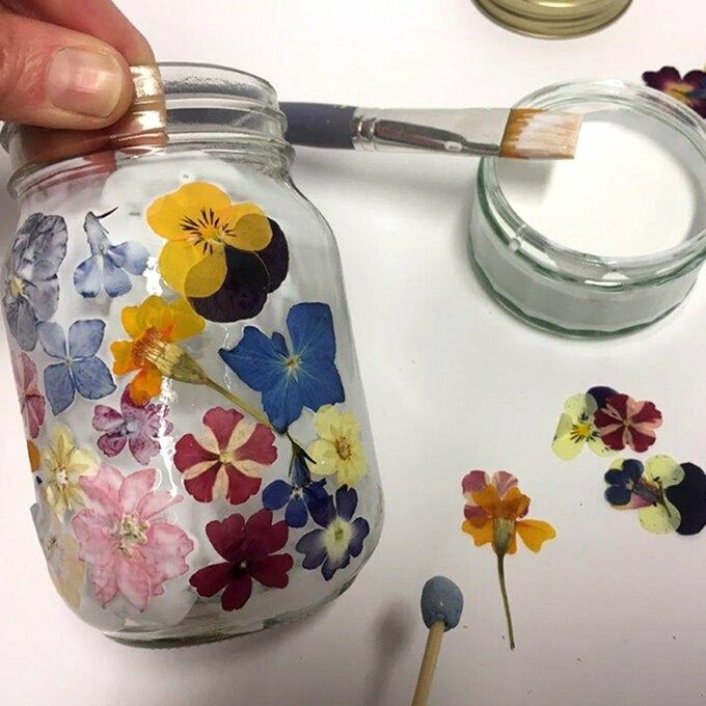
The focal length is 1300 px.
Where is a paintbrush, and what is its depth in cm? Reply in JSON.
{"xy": [434, 130], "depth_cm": 42.6}
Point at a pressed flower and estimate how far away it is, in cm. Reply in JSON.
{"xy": [500, 522], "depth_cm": 39.9}
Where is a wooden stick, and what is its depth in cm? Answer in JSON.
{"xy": [429, 664], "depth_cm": 36.0}
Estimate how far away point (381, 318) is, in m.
0.44
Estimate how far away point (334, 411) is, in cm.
36.2
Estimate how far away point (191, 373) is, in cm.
34.3
